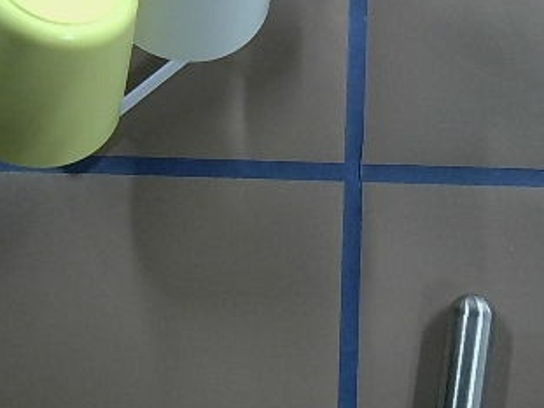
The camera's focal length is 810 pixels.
(1) Kindly provide the distance between pixel (406, 258) and pixel (219, 200).
a) 21.2 cm
b) 10.3 cm
Solution: b
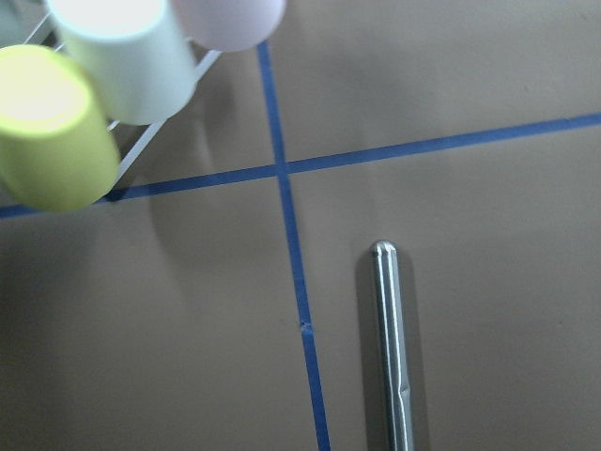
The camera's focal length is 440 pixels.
(2) Kindly provide the distance between pixel (531, 101) and pixel (127, 69).
a) 15.6 cm
b) 30.2 cm
Solution: b
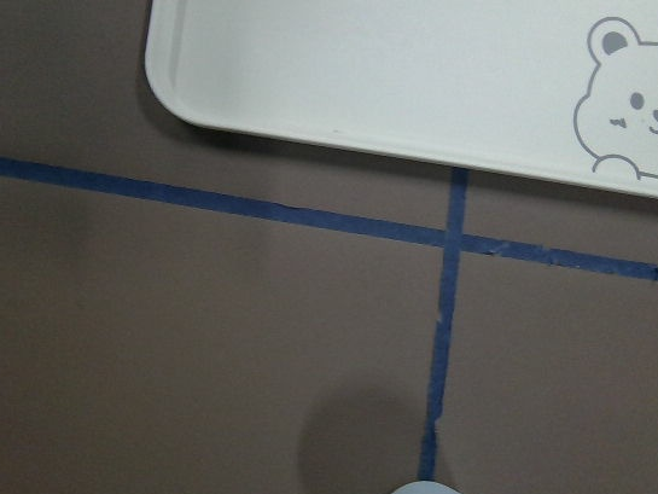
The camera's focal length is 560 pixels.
(3) Kindly provide the distance between pixel (51, 244) and pixel (594, 103).
a) 22.0 cm
b) 15.0 cm
c) 32.4 cm
d) 10.2 cm
Solution: c
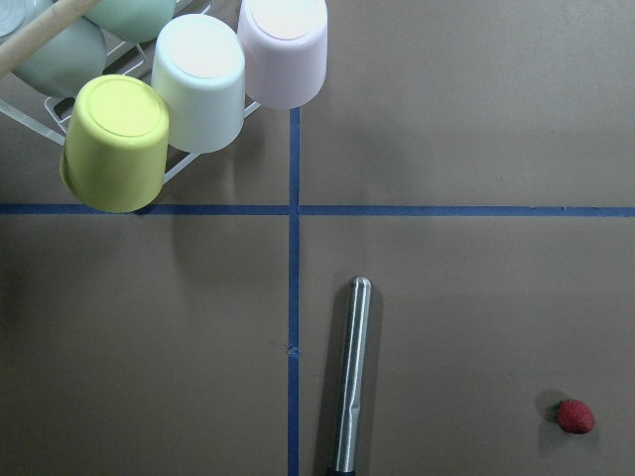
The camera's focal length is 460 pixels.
(4) Kindly provide the distance between pixel (223, 15) and pixel (64, 461).
a) 45.1 cm
b) 95.3 cm
c) 21.3 cm
d) 10.1 cm
Solution: a
